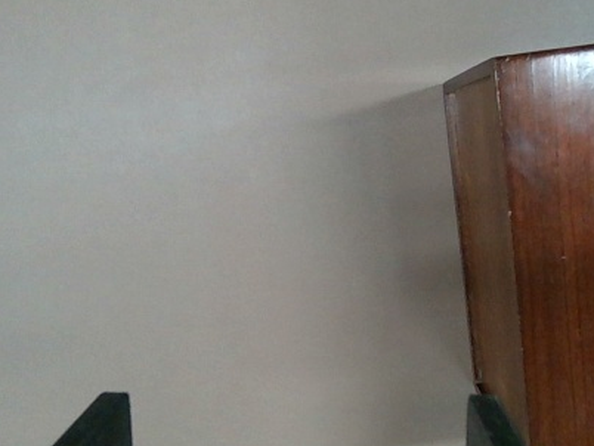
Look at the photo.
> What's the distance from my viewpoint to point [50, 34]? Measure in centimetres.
63.2
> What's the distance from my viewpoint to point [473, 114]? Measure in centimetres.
48.0
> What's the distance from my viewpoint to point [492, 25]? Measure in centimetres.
59.1
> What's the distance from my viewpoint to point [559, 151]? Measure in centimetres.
40.1
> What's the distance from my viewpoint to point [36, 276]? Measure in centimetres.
67.4
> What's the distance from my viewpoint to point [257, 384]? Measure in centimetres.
67.2
